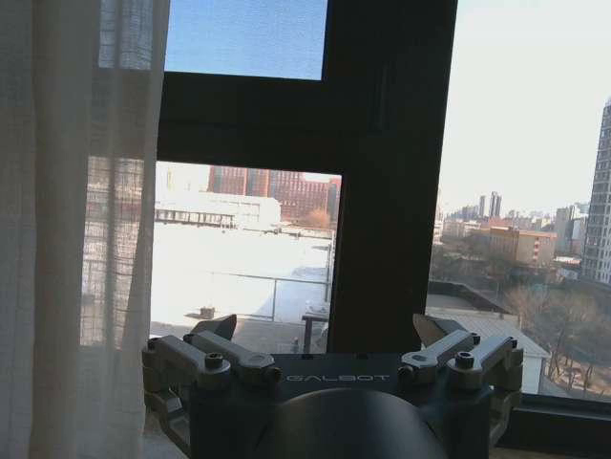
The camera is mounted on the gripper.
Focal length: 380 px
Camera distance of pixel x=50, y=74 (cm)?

49.1 cm.

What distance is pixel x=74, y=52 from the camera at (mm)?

504 mm.

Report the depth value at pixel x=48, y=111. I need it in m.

0.494 m.

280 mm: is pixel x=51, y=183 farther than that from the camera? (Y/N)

Y.

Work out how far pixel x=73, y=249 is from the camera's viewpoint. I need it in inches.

21.0 in.

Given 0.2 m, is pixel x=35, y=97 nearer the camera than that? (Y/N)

N.

